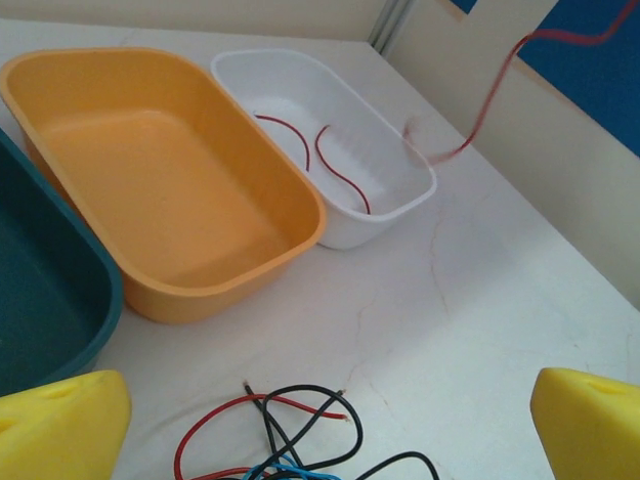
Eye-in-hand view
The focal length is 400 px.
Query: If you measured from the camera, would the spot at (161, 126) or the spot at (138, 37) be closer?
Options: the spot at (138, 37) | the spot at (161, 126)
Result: the spot at (161, 126)
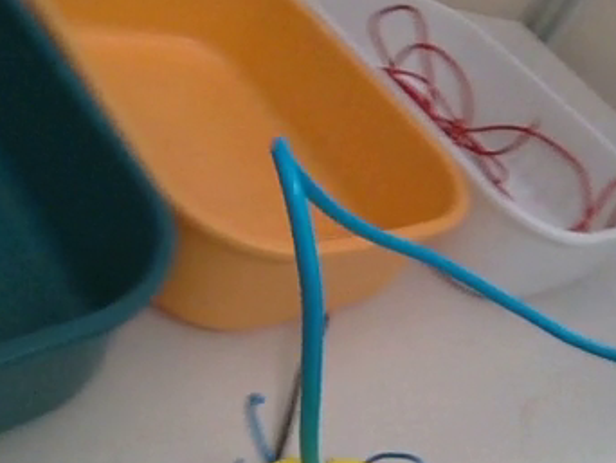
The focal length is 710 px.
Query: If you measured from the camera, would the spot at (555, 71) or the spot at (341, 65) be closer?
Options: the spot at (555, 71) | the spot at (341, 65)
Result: the spot at (341, 65)
